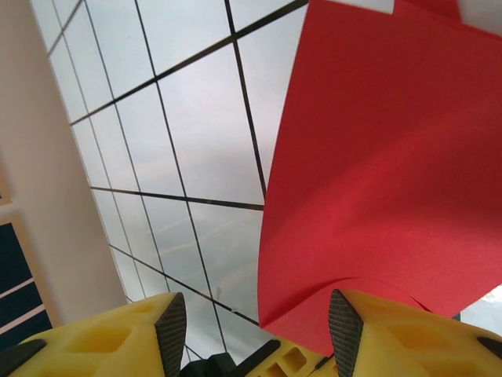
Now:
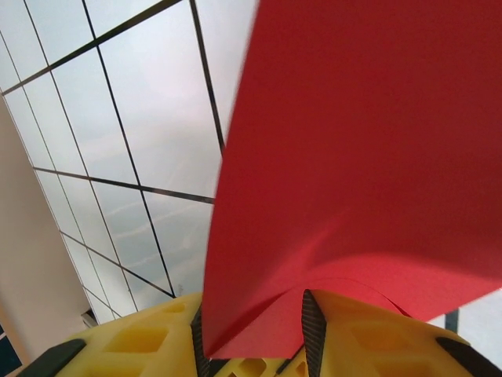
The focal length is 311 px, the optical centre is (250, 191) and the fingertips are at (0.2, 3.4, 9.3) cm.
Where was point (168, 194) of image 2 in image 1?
[212, 203]
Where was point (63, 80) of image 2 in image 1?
[125, 111]
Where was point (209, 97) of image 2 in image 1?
[248, 124]
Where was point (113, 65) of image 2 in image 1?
[169, 97]
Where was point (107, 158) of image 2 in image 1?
[158, 176]
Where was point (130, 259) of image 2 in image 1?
[174, 267]
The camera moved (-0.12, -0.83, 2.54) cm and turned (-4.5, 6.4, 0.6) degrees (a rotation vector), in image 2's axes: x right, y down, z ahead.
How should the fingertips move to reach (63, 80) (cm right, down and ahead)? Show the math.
In image 1: (125, 111)
Lens distortion: small, but the shift is too small to rely on once the turn is undone
Estimated depth: about 25.4 cm
Right of the camera: about -15.5 cm
Down from the camera: about -9.2 cm
Offset = (right, down, depth) - fingertips = (-15.5, -9.2, 25.4) - (0.2, 3.4, 9.3) = (-15.7, -12.6, 16.1) cm
If I closed now, would that point be between the fingertips? no
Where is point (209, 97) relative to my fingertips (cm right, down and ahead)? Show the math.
In image 1: (248, 124)
Lens distortion: small
Corrected for the turn = (248, 124) rotated by (4.5, -6.4, -0.6) degrees = (212, 98)
Parallax in x = 212 - 209 = 3 px, too small to triangulate
Estimated depth: about 14.7 cm
Right of the camera = (x - centre x) * depth / focal length = (209 - 250) * 14.7 / 311 = -1.9 cm
Down from the camera = (y - centre y) * depth / focal length = (97 - 191) * 14.7 / 311 = -4.4 cm
Offset = (right, down, depth) - fingertips = (-1.9, -4.4, 14.7) - (0.2, 3.4, 9.3) = (-2.1, -7.8, 5.4) cm
If I closed now, would that point be between the fingertips? no
